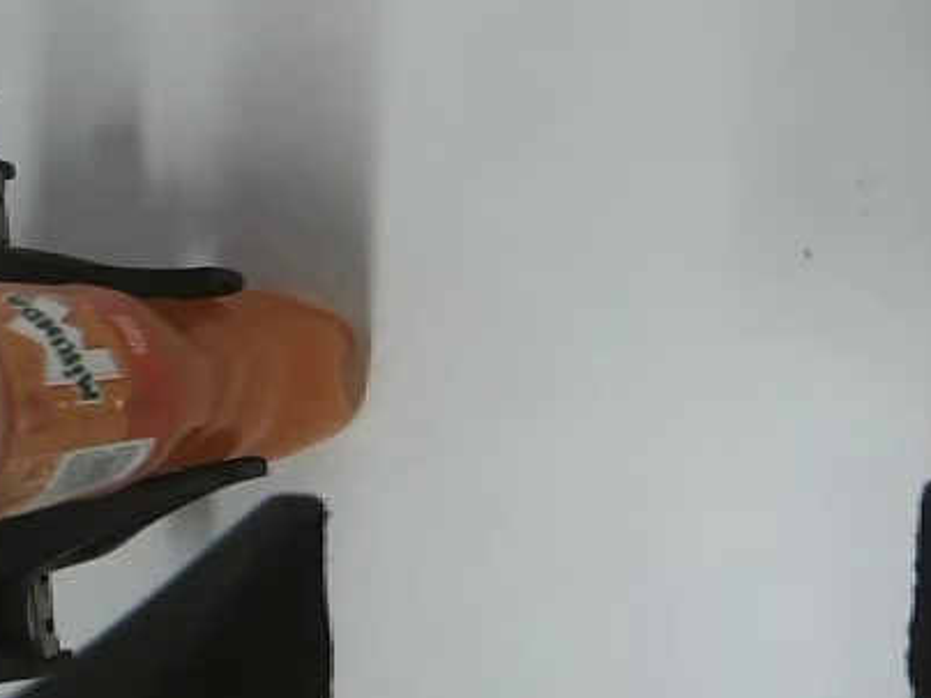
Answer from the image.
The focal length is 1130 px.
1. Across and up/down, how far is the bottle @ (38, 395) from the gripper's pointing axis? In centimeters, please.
left by 13.0 cm, down by 4.5 cm
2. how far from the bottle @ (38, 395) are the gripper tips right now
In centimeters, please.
19.1 cm
